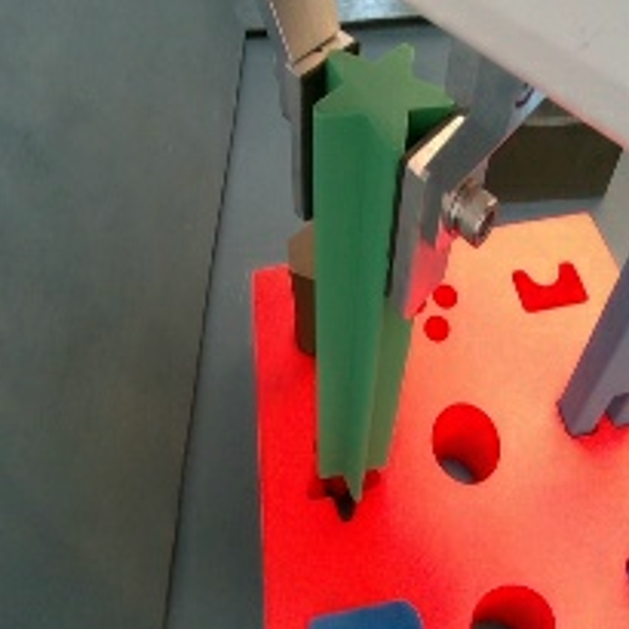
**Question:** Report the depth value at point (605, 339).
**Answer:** 20.5 cm

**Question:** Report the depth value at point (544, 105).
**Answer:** 44.2 cm

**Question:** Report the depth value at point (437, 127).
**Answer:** 12.2 cm

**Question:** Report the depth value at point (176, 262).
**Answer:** 35.4 cm

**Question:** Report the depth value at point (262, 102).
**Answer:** 49.2 cm

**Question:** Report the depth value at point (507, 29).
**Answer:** 7.4 cm

